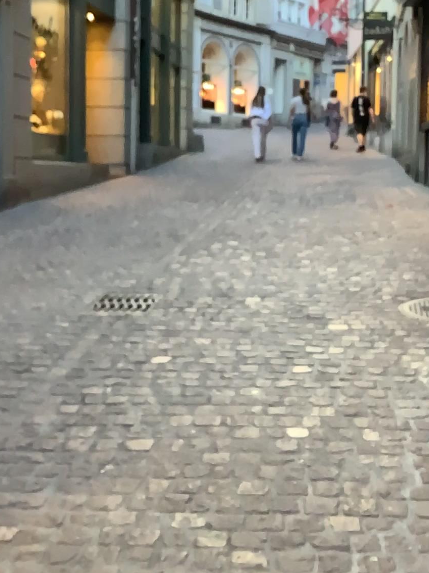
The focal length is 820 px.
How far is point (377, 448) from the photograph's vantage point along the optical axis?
290cm

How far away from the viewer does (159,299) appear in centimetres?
502

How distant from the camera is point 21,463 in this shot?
112 inches

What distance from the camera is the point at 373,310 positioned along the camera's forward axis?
4.75 m

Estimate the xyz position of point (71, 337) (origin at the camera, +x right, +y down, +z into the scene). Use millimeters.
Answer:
(-720, 252, 4238)

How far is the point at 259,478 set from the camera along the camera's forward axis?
2.70m

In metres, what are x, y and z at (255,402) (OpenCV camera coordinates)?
(0.16, 0.46, 3.35)

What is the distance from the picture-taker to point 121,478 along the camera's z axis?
2.73 meters

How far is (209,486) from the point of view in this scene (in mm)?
2659

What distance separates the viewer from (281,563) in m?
2.23

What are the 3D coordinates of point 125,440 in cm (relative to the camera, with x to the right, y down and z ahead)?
(-32, 55, 302)

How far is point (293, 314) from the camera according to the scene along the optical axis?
4.67m
